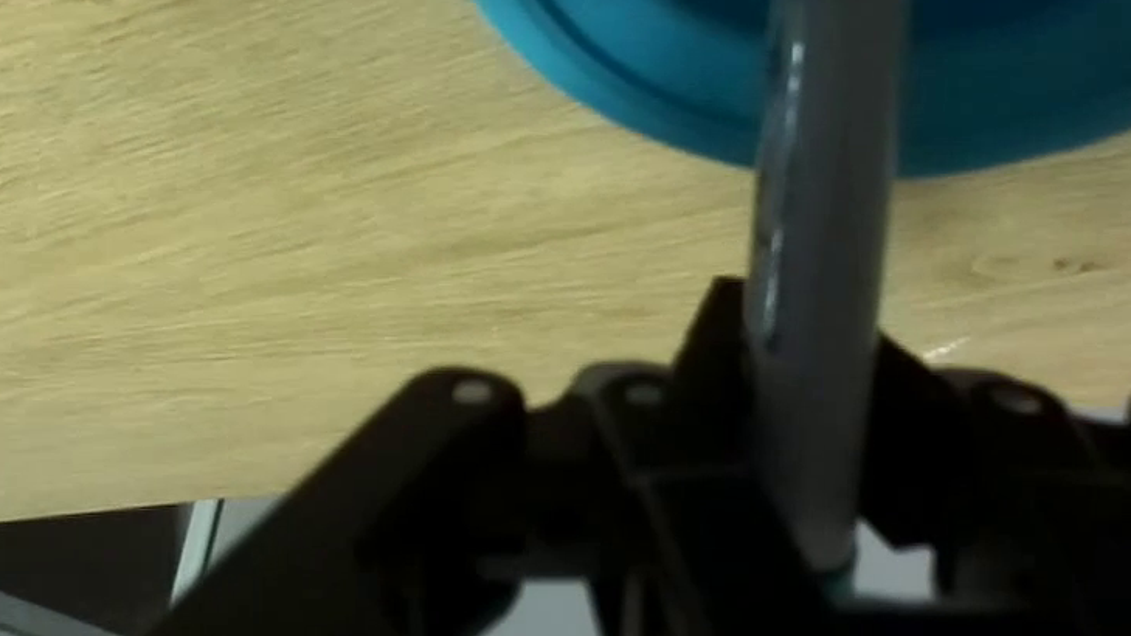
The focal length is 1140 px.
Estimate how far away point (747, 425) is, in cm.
12.6
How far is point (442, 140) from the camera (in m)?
0.276
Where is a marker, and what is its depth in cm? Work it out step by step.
Position in the image: (835, 69)
Edges: (756, 180), (890, 194)
Apparent size = sqrt((890 - 756)**2 + (194 - 180)**2) = 135 px
Physical size ~ 1.4 cm
Depth = focal length * physical size / apparent size = 1140 * 1.4 / 135 = 11.8 cm
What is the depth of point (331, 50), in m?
0.253
